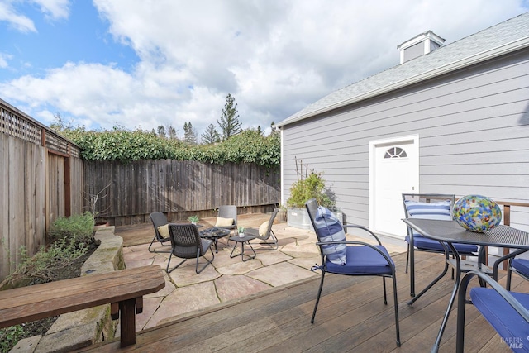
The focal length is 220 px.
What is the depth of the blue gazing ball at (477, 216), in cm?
153.2
